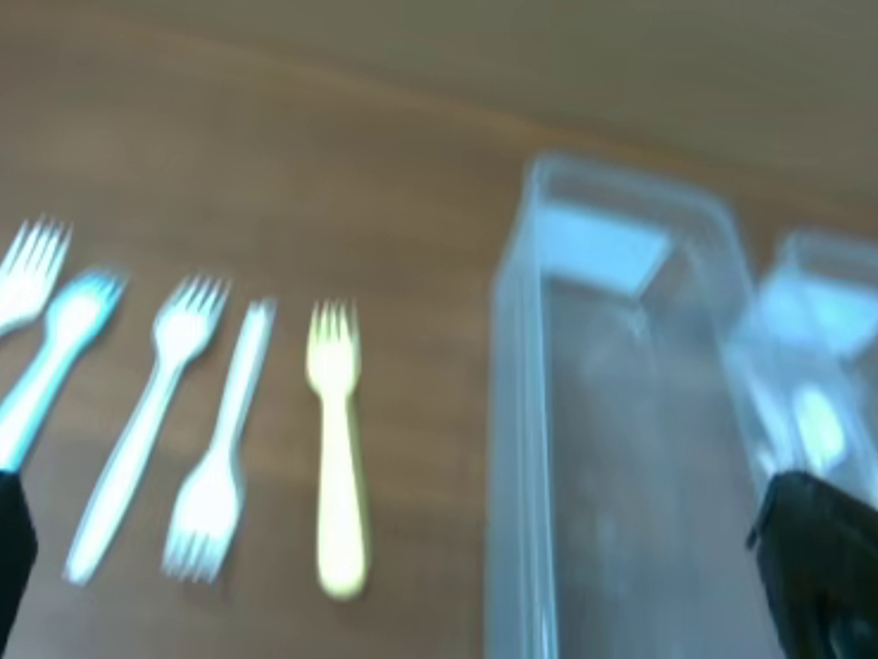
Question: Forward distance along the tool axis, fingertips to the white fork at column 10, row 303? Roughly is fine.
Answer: About 29 centimetres.

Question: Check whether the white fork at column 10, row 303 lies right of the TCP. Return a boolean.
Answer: false

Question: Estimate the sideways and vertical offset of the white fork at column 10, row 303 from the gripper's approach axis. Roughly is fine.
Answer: Left: 22 centimetres, down: 15 centimetres.

